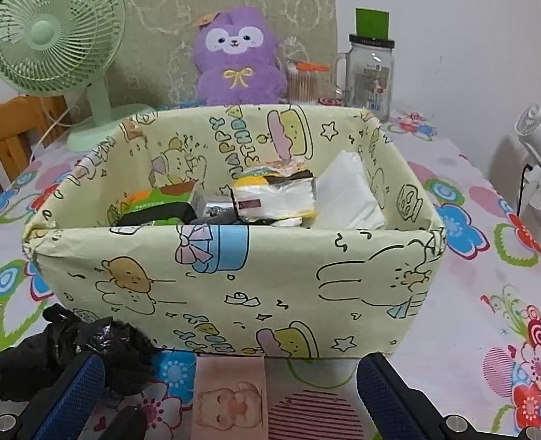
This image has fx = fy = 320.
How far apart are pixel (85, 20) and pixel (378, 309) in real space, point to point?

About 44.6 centimetres.

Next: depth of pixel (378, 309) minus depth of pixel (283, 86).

About -35.2 centimetres.

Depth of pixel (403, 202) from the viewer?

About 15.3 centimetres.

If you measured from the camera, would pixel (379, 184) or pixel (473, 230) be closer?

Pixel (379, 184).

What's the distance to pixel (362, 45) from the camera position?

About 42.3 centimetres.

